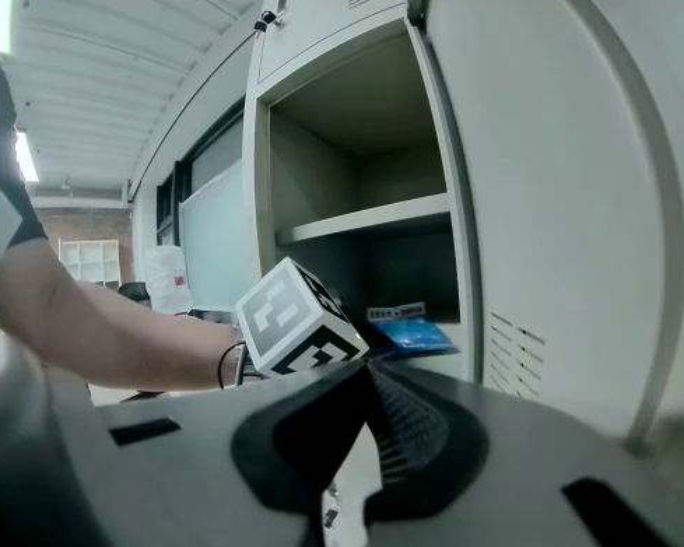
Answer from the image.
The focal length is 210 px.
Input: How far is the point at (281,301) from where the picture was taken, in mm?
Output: About 157mm from the camera.
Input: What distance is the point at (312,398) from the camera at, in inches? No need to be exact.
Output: I'd estimate 3in.
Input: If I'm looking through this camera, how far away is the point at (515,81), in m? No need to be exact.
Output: That's 0.06m.
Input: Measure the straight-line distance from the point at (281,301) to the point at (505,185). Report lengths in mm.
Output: Somewhere around 169mm.
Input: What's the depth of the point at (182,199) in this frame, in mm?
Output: The depth is 2375mm.
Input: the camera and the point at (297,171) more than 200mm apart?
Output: Yes.
